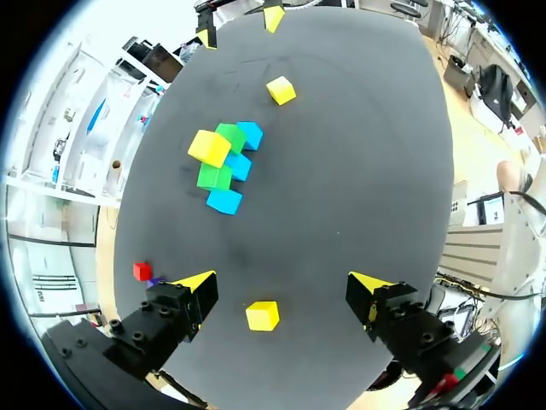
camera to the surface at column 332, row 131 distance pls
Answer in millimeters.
220
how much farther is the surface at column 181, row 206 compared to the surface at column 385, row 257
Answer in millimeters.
92
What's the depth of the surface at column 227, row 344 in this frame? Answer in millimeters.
219
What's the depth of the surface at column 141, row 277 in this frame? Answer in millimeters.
257
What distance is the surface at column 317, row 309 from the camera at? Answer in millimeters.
195
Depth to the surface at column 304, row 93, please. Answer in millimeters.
240
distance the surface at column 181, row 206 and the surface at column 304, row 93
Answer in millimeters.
275
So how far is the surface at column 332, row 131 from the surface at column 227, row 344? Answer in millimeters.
358
